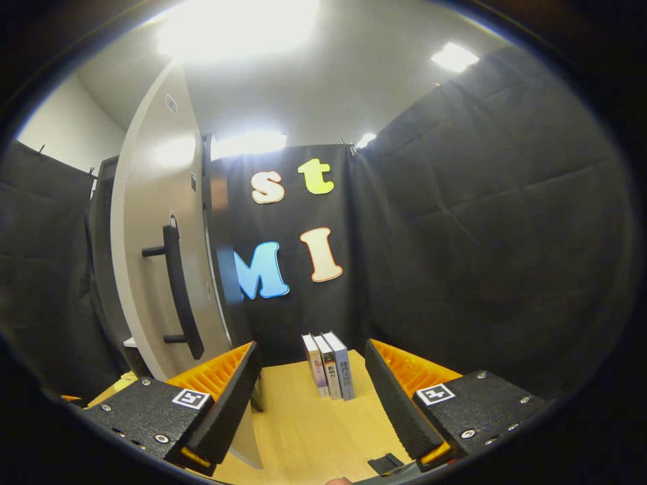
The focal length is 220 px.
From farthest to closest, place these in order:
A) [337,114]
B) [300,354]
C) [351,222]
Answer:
[337,114] > [351,222] > [300,354]

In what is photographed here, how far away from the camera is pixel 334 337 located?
1.886 feet

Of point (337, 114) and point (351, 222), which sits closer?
point (351, 222)

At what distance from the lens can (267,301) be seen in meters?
0.946

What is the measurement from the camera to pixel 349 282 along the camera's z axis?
1.035 m

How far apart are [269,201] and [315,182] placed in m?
0.285

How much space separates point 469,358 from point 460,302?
247 millimetres

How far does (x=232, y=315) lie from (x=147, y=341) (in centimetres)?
38.0

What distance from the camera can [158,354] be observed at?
0.119 m

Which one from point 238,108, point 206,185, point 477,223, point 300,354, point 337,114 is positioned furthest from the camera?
point 337,114

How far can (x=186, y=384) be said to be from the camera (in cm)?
6.7

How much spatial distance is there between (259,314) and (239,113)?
2441mm

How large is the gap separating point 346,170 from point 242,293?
97.4cm

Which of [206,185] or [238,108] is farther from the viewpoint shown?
[238,108]

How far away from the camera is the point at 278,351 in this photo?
2.917ft

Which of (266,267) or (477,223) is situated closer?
(477,223)

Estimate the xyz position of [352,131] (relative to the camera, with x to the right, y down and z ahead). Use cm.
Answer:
(42.2, -175.3, 258.4)

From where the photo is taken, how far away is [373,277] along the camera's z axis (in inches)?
39.72

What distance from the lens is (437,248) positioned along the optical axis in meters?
0.704

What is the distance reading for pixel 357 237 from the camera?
1.101 metres

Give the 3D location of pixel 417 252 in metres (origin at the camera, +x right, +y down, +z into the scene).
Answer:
(0.374, 0.042, 0.792)

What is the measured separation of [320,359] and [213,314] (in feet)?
1.066

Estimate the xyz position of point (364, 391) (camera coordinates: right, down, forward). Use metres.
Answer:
(0.144, 0.547, 0.527)
